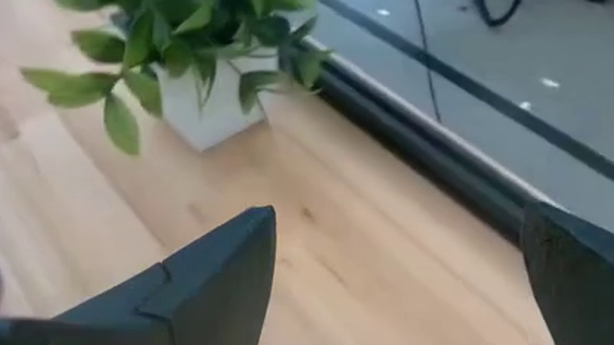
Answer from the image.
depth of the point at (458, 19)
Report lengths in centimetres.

approx. 187 cm

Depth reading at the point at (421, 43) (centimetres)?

approx. 179 cm

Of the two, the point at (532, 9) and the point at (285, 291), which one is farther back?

the point at (532, 9)

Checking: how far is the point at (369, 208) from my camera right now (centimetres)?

approx. 26 cm

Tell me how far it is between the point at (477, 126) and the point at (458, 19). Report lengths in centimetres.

approx. 59 cm

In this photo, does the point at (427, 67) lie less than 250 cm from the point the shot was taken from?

yes

